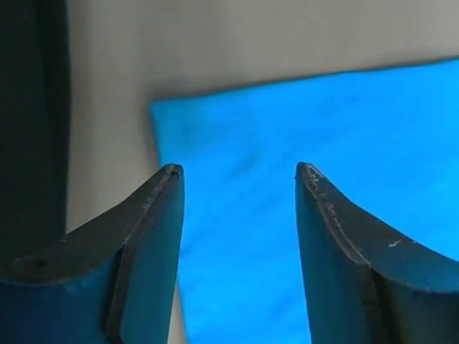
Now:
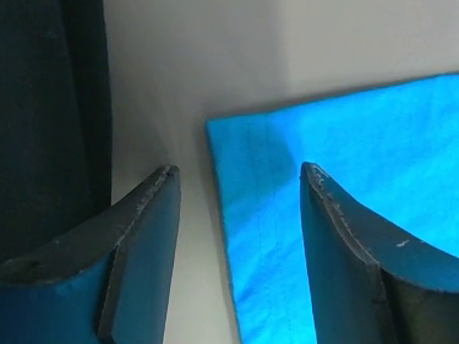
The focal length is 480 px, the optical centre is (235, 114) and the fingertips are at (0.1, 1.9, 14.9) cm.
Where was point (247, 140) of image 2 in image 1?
[184, 120]
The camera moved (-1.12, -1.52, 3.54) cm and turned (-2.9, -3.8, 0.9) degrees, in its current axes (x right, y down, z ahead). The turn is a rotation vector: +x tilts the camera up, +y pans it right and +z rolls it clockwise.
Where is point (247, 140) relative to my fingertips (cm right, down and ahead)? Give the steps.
In image 1: (184, 120)
Lens distortion: small
Without the rotation = (184, 120) rotated by (2.9, 3.8, -0.9) degrees = (216, 96)
Disparity in y = 96 − 140 = -44 px
Pixels from centre = 96 − 114 = -18 px
Depth = (focal length × move down − pixels from centre × move ahead) ÷ disparity = (480 × (-1.52) − (-18) × 3.54) ÷ (-44) = (-729.6 − (-63.72)) ÷ (-44) = -665.88 ÷ (-44) = 15.1 cm
Right of the camera = (x − centre x) × depth ÷ focal length = (247 − 235) × 15.1 ÷ 480 = 0.4 cm
Down from the camera = (y − centre y) × depth ÷ focal length = (140 − 114) × 15.1 ÷ 480 = 0.8 cm
Offset = (right, down, depth) − fingertips = (0.4, 0.8, 15.1) − (0.1, 1.9, 14.9) = (0.3, -1.1, 0.2) cm
Between the fingers? maybe
